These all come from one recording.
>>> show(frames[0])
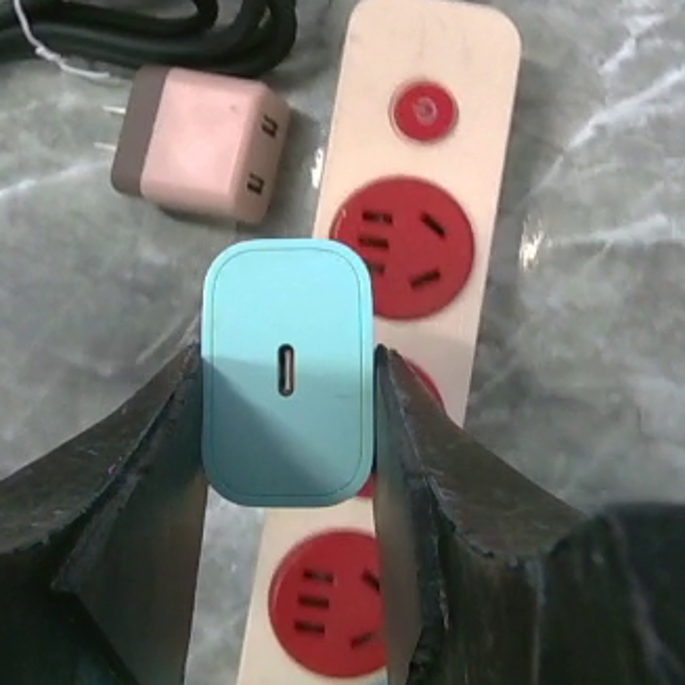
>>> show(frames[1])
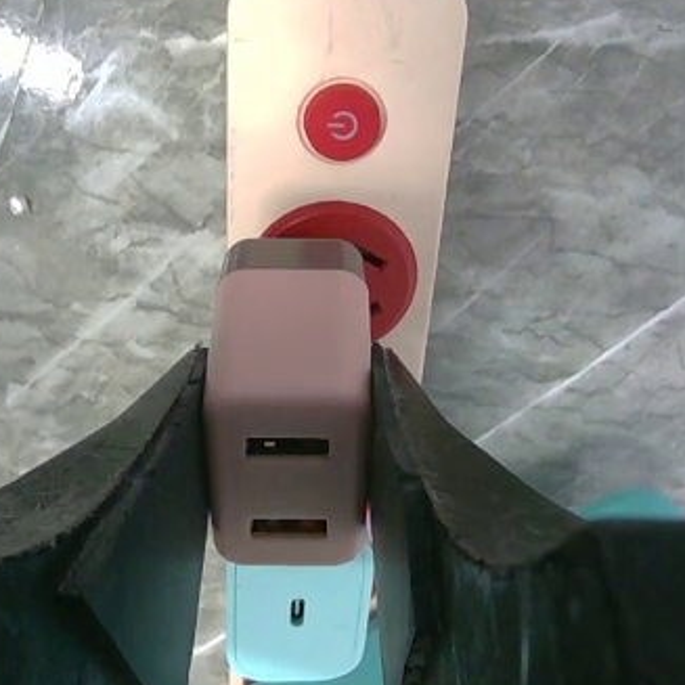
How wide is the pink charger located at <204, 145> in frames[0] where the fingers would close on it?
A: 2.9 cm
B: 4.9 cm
B: 4.9 cm
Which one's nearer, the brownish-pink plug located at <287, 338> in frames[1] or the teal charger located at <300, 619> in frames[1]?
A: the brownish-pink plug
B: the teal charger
A: the brownish-pink plug
